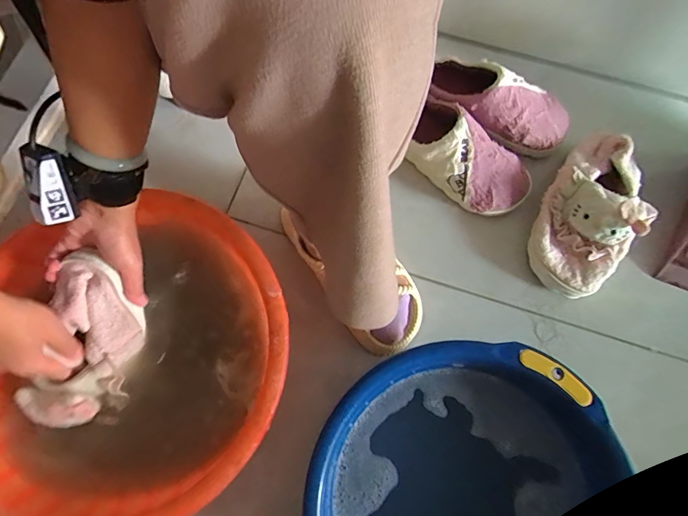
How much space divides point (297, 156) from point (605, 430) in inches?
16.66

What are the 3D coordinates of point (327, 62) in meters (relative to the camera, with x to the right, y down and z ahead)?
(-0.007, -0.087, 0.178)

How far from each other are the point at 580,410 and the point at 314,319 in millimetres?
454

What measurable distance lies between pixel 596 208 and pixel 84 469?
691 mm

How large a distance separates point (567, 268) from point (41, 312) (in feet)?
2.087

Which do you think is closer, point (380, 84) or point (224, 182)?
point (380, 84)

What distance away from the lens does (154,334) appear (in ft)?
1.616

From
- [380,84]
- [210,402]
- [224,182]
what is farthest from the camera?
[224,182]

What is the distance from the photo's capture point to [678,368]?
56.7 cm

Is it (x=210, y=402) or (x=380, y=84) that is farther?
(x=210, y=402)

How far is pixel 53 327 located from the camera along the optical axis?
1.385 feet

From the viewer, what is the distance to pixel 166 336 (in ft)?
1.618

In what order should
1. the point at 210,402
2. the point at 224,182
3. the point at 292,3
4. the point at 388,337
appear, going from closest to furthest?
the point at 292,3 → the point at 210,402 → the point at 388,337 → the point at 224,182

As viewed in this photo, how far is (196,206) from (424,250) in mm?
334

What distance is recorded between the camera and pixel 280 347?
1.429 ft

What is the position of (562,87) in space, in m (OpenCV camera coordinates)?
(0.404, -0.315, 0.738)

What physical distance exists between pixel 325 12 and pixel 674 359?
2.179 ft

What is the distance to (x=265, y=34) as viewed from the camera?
0.565 ft

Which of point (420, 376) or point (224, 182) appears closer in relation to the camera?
point (420, 376)

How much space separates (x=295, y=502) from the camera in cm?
70.6

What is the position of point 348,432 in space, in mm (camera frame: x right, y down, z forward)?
(6, 200, 458)

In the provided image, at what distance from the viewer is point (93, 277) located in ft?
1.464

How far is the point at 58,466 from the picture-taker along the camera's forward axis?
0.439 meters
